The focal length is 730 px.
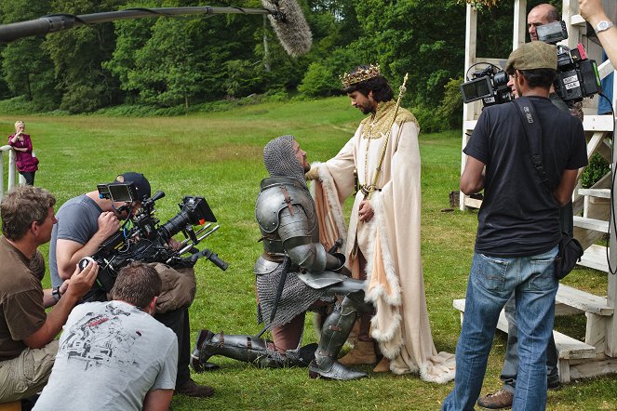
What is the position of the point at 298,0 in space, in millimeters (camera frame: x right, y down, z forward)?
(-52, -1038, 3705)

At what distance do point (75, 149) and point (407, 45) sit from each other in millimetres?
13833

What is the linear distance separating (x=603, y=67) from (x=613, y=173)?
1.54m

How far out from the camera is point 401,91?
17.9 ft

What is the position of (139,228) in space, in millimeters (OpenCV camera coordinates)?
(-1080, 145, 4672)

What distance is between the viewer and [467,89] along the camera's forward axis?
4430 millimetres

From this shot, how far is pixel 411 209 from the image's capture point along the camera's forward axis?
17.4ft

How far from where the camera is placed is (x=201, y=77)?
183 feet

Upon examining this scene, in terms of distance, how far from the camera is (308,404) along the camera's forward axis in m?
4.82

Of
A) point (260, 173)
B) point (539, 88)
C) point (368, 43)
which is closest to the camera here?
point (539, 88)

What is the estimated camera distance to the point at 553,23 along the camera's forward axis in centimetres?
441

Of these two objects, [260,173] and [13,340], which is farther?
[260,173]

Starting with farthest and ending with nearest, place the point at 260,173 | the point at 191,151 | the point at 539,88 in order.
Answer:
the point at 191,151, the point at 260,173, the point at 539,88

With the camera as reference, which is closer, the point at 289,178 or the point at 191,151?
the point at 289,178

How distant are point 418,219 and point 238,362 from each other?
180 centimetres

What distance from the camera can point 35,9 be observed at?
66.2m

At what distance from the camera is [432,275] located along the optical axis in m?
8.45

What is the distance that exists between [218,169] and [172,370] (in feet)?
50.0

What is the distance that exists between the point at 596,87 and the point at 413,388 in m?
2.30

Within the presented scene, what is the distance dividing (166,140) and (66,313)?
23481 mm

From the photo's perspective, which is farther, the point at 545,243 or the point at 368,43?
the point at 368,43

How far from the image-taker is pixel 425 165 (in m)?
18.9

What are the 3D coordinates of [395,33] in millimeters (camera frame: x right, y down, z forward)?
(3544, -6956, 29688)
